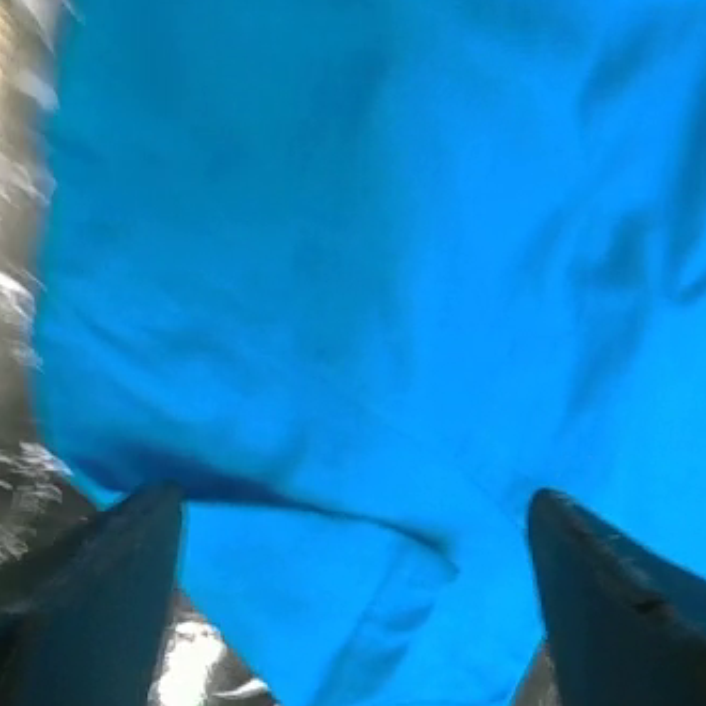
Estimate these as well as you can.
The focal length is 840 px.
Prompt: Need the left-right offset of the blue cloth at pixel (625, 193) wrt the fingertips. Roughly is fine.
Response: 7 centimeters to the right or so.

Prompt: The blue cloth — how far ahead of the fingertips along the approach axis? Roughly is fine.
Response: About 11 centimeters, forward only.

